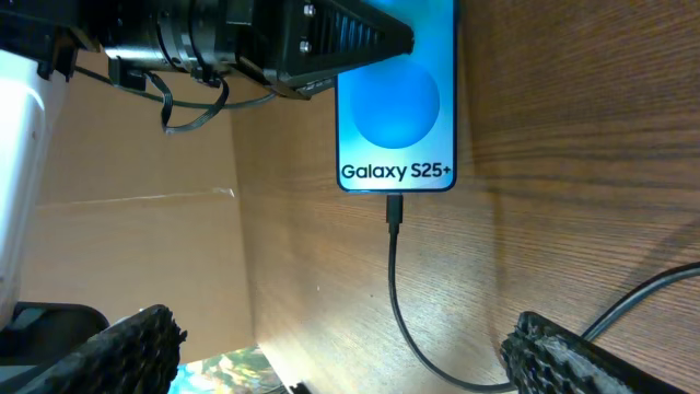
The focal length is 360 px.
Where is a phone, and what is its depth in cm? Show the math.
Location: (397, 93)
Endpoints: (336, 96), (456, 96)
Span in the image = 456 - 336 = 120 px
True span: about 7.5 cm
Depth = focal length * true span / span in the image = 360 * 7.5 / 120 = 22.5 cm
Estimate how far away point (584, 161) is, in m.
0.164
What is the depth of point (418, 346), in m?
0.293
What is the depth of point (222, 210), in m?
0.863
